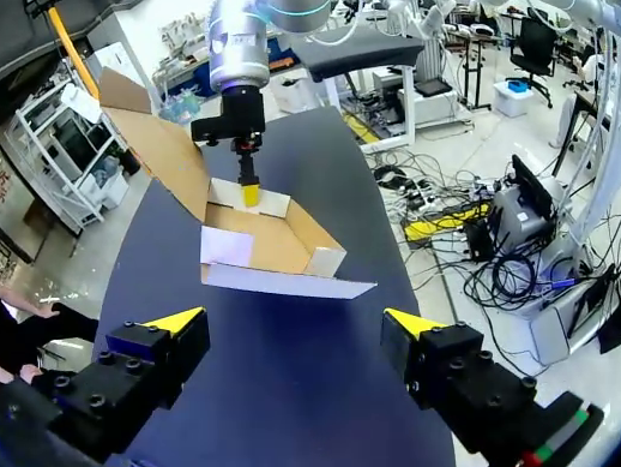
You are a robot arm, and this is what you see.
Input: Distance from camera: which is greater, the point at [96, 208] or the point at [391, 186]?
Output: I think the point at [96, 208].
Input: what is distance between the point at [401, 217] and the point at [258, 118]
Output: The distance is about 4 ft.
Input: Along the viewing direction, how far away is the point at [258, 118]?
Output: It's about 1 ft away.
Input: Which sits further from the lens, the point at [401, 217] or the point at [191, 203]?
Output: The point at [401, 217] is further.
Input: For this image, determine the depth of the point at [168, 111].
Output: The depth is 10 ft.
